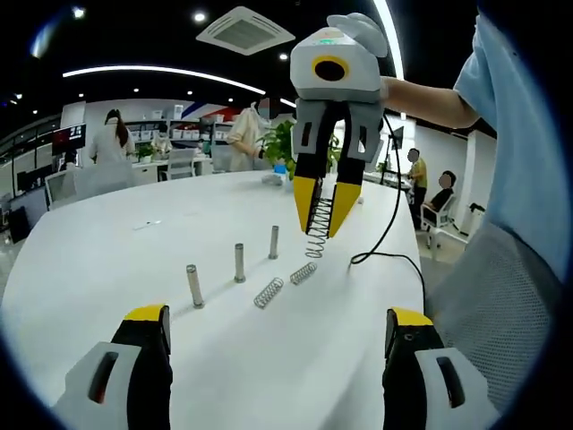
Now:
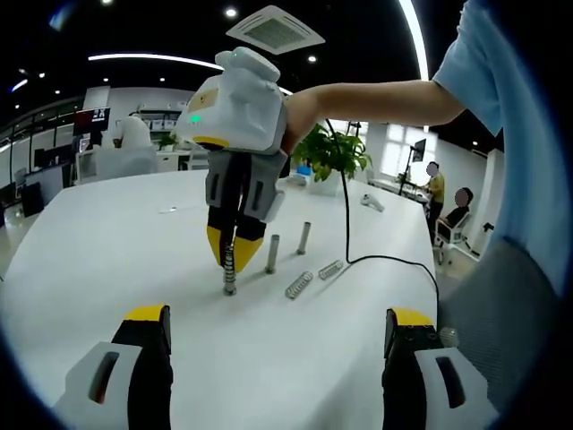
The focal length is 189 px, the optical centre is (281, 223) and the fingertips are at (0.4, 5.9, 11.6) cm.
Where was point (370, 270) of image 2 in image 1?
[347, 269]
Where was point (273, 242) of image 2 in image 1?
[237, 251]
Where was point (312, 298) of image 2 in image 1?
[285, 305]
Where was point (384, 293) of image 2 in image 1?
[363, 291]
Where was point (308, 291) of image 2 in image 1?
[279, 298]
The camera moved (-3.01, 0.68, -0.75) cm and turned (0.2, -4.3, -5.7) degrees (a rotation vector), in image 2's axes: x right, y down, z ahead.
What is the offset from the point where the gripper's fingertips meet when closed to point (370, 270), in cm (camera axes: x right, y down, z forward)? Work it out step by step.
Same point in image 1: (347, 269)
Lens distortion: too large to triangulate
Depth ≈ 30.8 cm
Right of the camera ≈ 16.0 cm
Down from the camera ≈ 8.5 cm
Offset = (right, down, depth) - fingertips = (16.0, 8.5, 30.8) - (0.4, 5.9, 11.6) = (15.6, 2.6, 19.2) cm
Between the fingers? no
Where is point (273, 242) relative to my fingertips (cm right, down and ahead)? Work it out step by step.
Same point in image 1: (237, 251)
Lens distortion: small
Without the rotation = (237, 251) rotated by (-0.2, 4.3, 5.7) degrees = (249, 248)
Parallax in x = 249 - 273 = -24 px
Pixels from centre = 249 - 281 = -32 px
Depth = (focal length · move right - pixels from centre · move ahead) / parallax = (189 · (-3.01) - (-32) · (-0.75)) / (-24) = (-568.89 - 24) / (-24) = -592.89 / (-24) = 24.7 cm
Right of the camera = (x - centre x) · depth / focal length = (273 - 281) · 24.7 / 189 = -1.0 cm
Down from the camera = (y - centre y) · depth / focal length = (242 - 223) · 24.7 / 189 = 2.5 cm
Offset = (right, down, depth) - fingertips = (-1.0, 2.5, 24.7) - (0.4, 5.9, 11.6) = (-1.4, -3.4, 13.1) cm
Between the fingers? no
